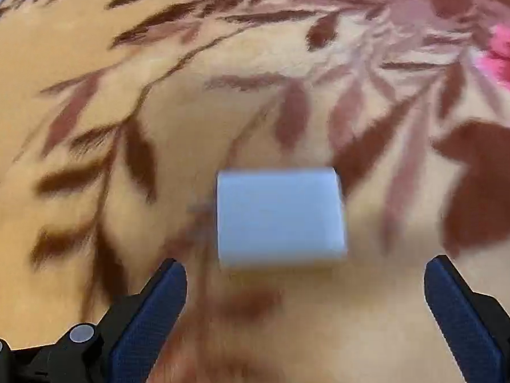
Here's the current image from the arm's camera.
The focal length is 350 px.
> If I'm looking through this camera, how far away is the floral blanket @ <305, 75>? No need to be exact.
8 in
> Find the white charger block. Give the pixel, then the depth in inches.
<281, 218>, 6 in
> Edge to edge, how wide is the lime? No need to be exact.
I don't see any lime in this image.
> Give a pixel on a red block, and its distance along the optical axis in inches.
I'd need a view that shows the red block, and this one doesn't.
